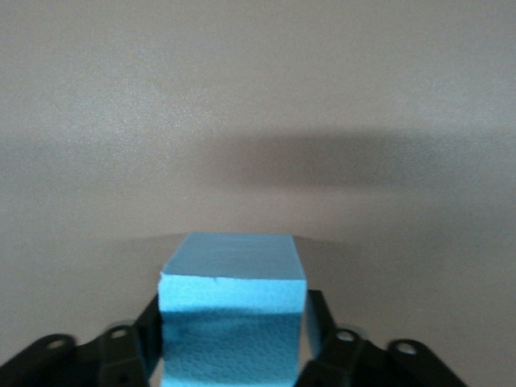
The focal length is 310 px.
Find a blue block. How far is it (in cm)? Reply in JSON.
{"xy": [231, 289], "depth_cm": 11.4}
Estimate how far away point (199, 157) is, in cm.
17.2
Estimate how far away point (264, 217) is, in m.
0.177
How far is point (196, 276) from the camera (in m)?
0.115
